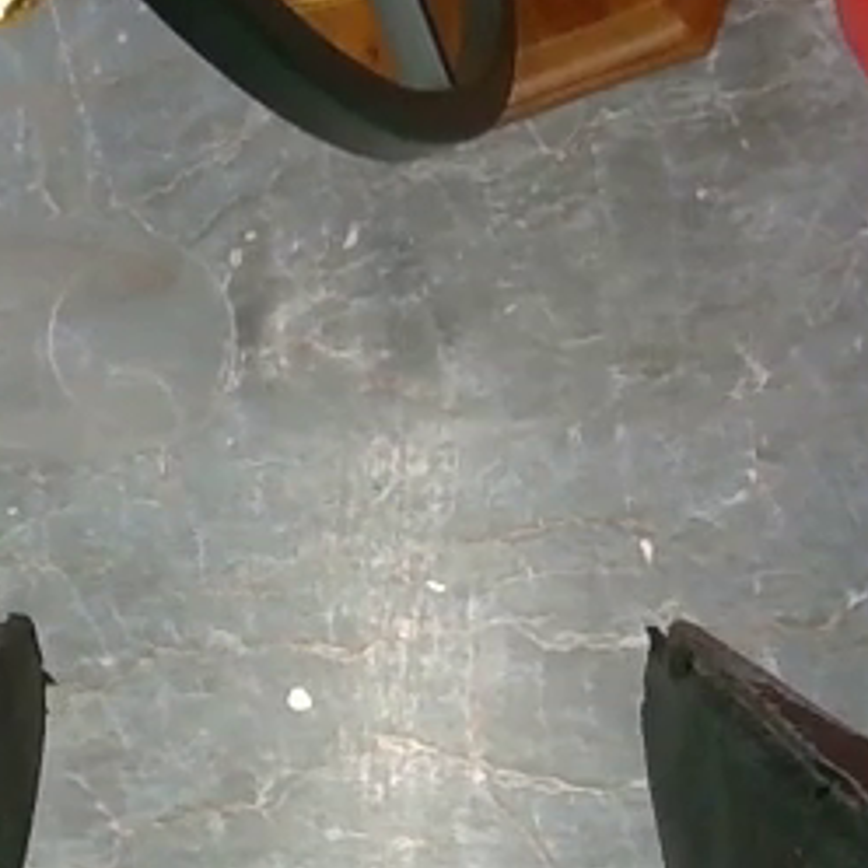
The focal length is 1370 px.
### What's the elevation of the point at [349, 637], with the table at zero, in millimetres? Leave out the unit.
0

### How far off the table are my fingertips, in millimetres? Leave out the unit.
223

